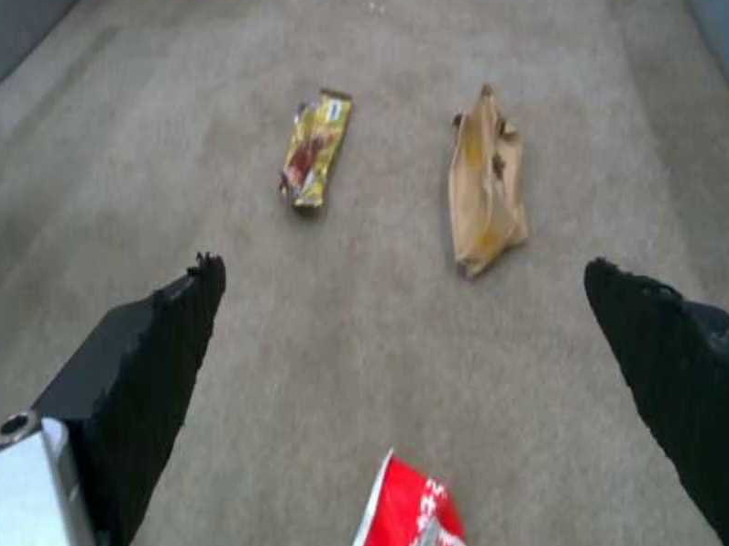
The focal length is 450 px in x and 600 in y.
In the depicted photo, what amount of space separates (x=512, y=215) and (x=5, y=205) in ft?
2.24

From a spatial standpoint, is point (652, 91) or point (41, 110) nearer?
point (652, 91)

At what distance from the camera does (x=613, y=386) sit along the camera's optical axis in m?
0.39

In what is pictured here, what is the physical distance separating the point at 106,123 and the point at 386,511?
0.67 metres

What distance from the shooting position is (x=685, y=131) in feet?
1.84

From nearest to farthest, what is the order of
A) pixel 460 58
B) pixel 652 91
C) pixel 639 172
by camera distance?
pixel 639 172, pixel 652 91, pixel 460 58

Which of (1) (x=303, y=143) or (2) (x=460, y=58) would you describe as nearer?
(1) (x=303, y=143)

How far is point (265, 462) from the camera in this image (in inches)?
15.46

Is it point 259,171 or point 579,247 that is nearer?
point 579,247

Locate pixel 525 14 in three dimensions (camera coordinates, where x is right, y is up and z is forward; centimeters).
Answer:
(28.2, 33.9, 77.2)

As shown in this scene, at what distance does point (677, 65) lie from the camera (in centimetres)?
64.1

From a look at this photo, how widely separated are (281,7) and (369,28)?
0.21 m

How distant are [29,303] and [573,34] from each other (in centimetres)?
82.1

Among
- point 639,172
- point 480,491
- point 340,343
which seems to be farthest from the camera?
point 639,172

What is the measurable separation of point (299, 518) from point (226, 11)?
0.81 m

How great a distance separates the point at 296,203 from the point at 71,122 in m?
0.47

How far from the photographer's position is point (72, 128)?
730 millimetres

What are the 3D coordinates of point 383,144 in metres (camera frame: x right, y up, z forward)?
(0.027, 0.133, 0.617)

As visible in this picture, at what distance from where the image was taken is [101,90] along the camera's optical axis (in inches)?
31.15

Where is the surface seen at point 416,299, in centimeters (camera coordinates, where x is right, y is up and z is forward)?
(5.5, -2.1, 46.9)

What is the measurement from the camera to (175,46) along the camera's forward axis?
853 mm

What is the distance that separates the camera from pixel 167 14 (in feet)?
3.06

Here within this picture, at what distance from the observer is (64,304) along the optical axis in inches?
20.57
